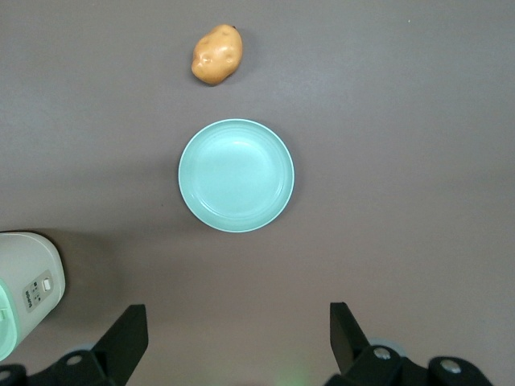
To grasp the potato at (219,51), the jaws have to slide left.
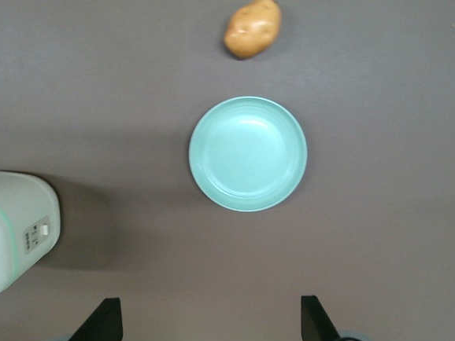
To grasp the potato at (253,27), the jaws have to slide right.
